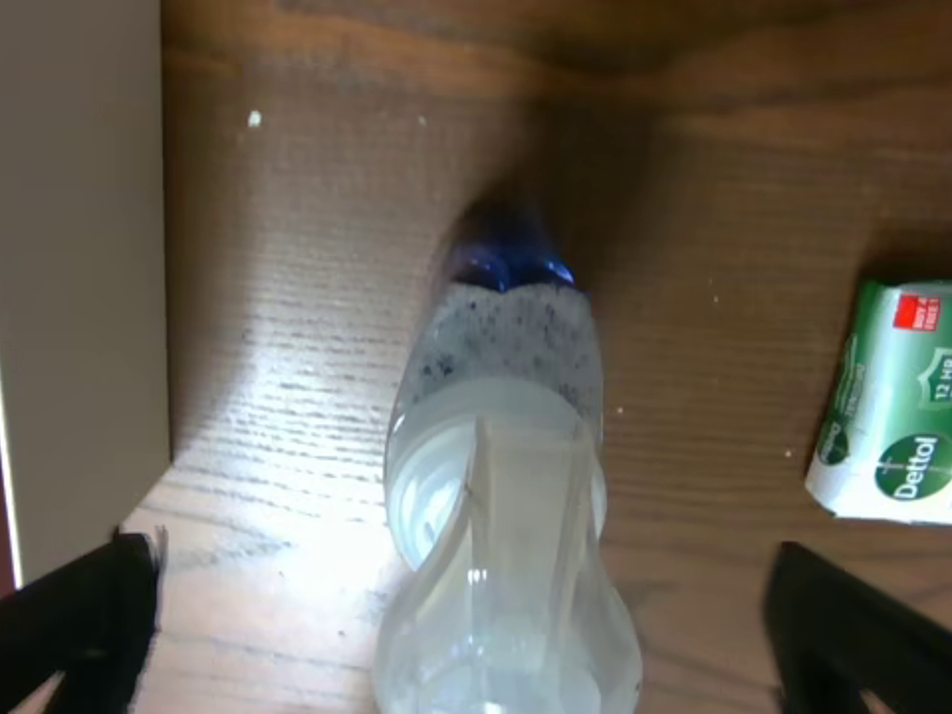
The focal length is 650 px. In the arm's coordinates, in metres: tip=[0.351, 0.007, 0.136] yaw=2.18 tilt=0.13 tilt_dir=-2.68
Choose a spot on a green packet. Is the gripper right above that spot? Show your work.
Green packet: pixel (943, 354)
Where the gripper would land: (456, 590)
Error right in the picture ≈ 0.160 m
Error up in the picture ≈ 0.000 m
Picture right, in the arm's axes = (cos(yaw), sin(yaw)) = (cos(2.18), sin(2.18)) = (-0.572, 0.820)
Picture up, in the arm's axes = (-sin(yaw), cos(yaw)) = (-0.820, -0.572)
Move = error right * picture right + error up * picture up = 0.160 * (-0.572, 0.820) + 0.000 * (-0.820, -0.572) = (-0.092, 0.131) m
Target = tip + move = (0.351, 0.007) + (-0.092, 0.131) = (0.259, 0.138) m
Length of the move = sqrt((-0.092)^2 + 0.131^2) = 0.160 m
Lined up (within 0.02 m)? 0.160 >= 0.02, so no
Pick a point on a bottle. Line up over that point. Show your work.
Bottle: pixel (506, 627)
Where the gripper would land: (456, 590)
Error right in the picture ≈ 0.005 m
Error up in the picture ≈ 0.010 m (measured parallel to the ground, though from here the point appears below the landing spot)
Picture right, in the arm's axes = (cos(yaw), sin(yaw)) = (cos(2.18), sin(2.18)) = (-0.572, 0.820)
Picture up, in the arm's axes = (-sin(yaw), cos(yaw)) = (-0.820, -0.572)
Move = error right * picture right + error up * picture up = 0.005 * (-0.572, 0.820) + 0.010 * (-0.820, -0.572) = (-0.011, -0.002) m
Target = tip + move = (0.351, 0.007) + (-0.011, -0.002) = (0.340, 0.005) m
Length of the move = sqrt((-0.011)^2 + (-0.002)^2) = 0.011 m
Lined up already (within 0.02 m)? 0.011 < 0.02, so yes
